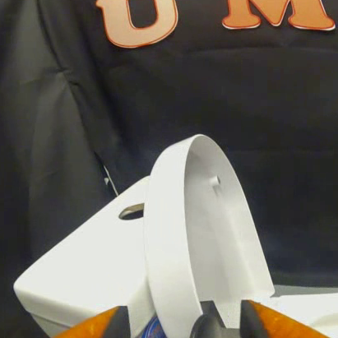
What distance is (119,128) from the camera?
52.50 inches

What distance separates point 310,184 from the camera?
3.393ft

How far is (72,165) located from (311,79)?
3.637 ft

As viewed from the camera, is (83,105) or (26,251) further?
(83,105)

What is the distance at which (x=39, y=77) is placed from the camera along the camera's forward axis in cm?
111.3

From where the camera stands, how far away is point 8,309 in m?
0.779

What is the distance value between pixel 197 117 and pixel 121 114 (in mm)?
385

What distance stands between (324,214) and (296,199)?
16.3cm

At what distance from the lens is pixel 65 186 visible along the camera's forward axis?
3.817ft

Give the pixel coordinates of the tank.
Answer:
(89,270)

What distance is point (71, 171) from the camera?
1.202 metres

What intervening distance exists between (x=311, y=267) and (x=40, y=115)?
5.212 feet

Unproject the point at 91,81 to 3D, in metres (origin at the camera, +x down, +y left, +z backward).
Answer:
(-0.519, 0.394, -1.277)

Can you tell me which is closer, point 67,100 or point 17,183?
point 17,183

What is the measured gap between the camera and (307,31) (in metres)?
0.815

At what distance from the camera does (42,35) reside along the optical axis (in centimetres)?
112.5

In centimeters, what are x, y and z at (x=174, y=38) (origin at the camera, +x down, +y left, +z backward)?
(-64.8, -1.6, -103.2)
